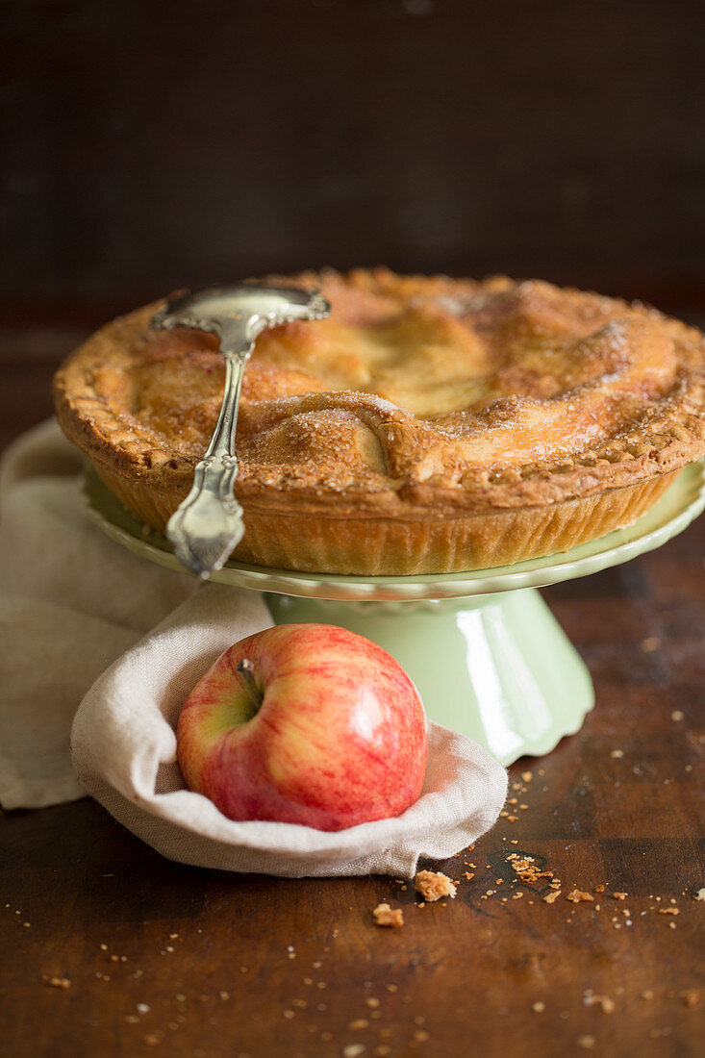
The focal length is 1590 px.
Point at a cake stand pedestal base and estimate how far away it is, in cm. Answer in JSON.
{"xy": [473, 662], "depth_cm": 57.8}
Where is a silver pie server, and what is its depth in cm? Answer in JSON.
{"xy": [219, 462], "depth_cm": 52.4}
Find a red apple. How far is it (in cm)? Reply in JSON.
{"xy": [304, 730], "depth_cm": 48.8}
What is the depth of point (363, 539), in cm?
52.1
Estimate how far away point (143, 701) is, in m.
0.51
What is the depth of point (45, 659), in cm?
58.9
